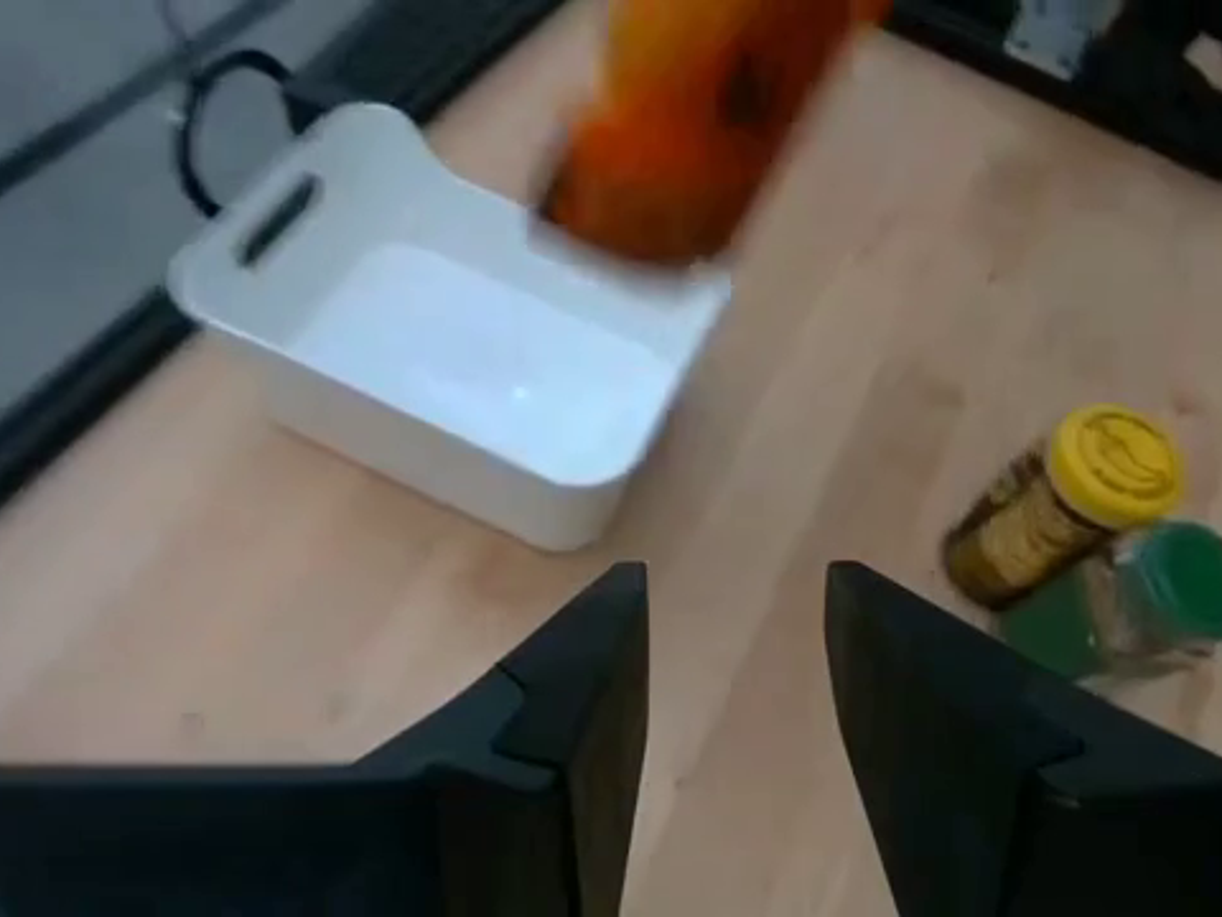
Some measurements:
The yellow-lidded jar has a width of 4cm.
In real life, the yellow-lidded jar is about 11cm long.
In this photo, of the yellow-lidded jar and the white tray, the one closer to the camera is the yellow-lidded jar.
